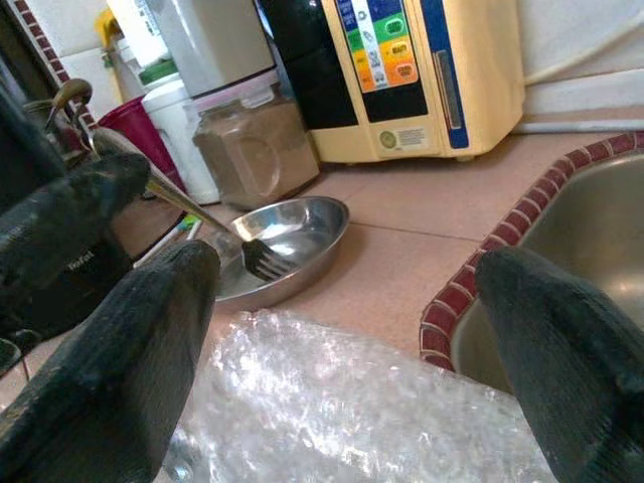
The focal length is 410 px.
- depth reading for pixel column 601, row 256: 353 millimeters
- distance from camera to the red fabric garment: no red fabric garment in this image
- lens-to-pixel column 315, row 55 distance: 426 millimeters
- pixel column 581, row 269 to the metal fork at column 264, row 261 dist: 281 millimeters
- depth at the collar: collar not visible
